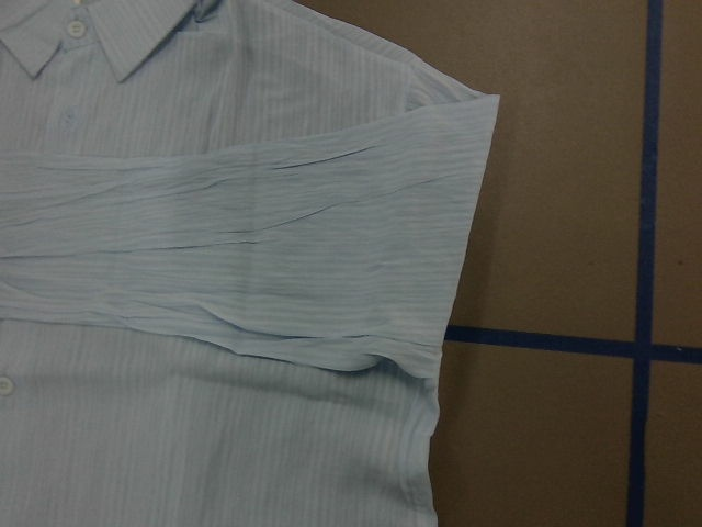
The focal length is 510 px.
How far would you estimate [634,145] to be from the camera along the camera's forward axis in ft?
1.079

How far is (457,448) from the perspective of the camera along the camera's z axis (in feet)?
1.021

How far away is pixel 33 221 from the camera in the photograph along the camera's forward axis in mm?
350

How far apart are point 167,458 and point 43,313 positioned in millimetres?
128

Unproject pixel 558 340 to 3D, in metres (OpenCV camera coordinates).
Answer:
(0.128, 0.049, 0.316)

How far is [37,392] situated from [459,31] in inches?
14.70

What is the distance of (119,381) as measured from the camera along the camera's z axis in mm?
330

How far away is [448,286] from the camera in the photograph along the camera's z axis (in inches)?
12.26

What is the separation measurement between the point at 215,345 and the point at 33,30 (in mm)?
271

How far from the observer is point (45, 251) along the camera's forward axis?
346 millimetres

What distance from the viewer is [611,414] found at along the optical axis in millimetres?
307

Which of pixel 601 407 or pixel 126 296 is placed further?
pixel 126 296

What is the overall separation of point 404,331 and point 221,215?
0.474 ft

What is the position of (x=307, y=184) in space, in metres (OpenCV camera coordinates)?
(-0.030, -0.052, 0.340)

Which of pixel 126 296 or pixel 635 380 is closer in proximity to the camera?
pixel 635 380

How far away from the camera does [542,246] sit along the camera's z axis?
0.325 metres

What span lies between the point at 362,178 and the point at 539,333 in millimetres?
150

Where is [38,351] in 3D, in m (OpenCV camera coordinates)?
(-0.208, 0.060, 0.336)

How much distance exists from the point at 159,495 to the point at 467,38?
1.191 ft

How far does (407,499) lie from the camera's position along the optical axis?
1.003 feet
